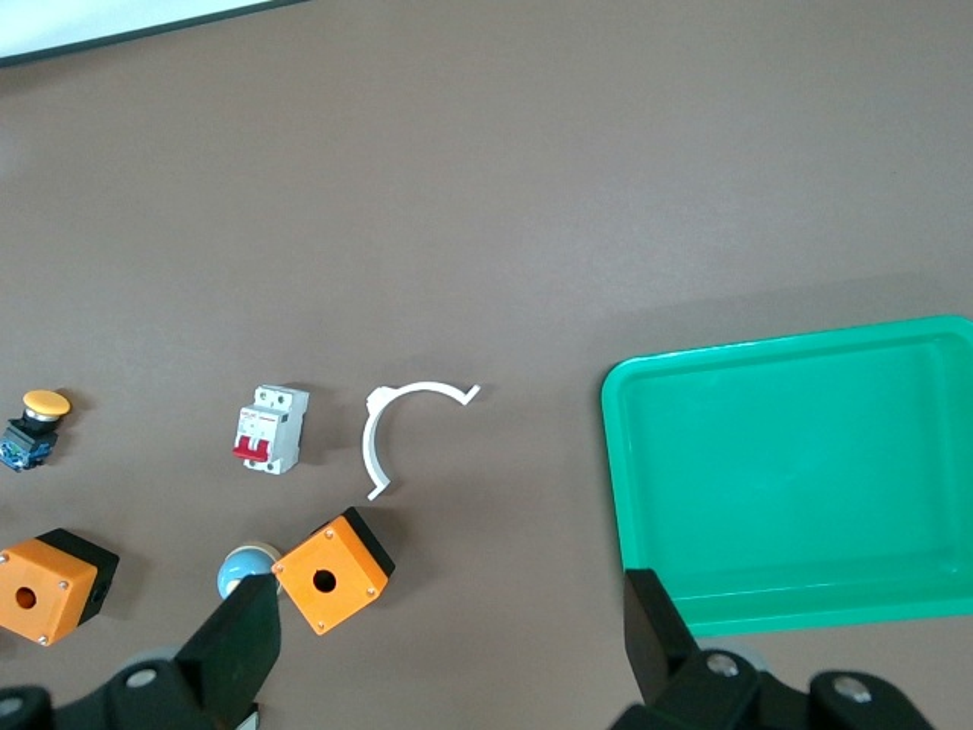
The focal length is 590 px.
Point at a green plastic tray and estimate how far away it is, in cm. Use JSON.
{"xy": [792, 472], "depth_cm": 54.6}
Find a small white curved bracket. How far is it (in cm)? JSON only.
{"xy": [383, 396], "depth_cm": 56.6}
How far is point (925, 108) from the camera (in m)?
0.51
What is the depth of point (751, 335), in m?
0.54
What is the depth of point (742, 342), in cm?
52.8
